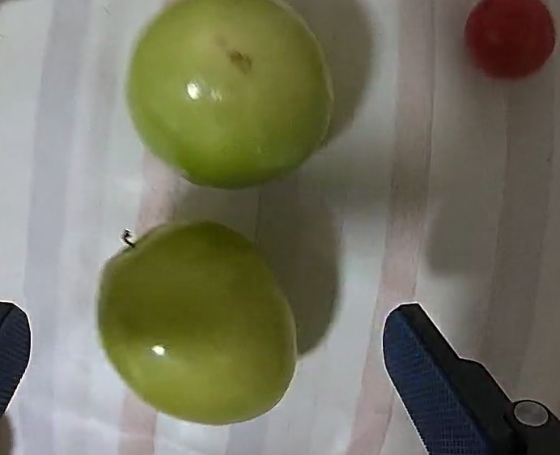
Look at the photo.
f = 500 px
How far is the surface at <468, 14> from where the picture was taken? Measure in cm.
14.5
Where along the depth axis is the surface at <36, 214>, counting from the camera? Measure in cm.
17.1
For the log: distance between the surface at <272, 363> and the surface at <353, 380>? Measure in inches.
1.9
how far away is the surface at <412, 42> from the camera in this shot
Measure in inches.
6.1
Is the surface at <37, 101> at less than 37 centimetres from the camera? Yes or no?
Yes
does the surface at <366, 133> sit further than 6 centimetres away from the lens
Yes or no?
Yes
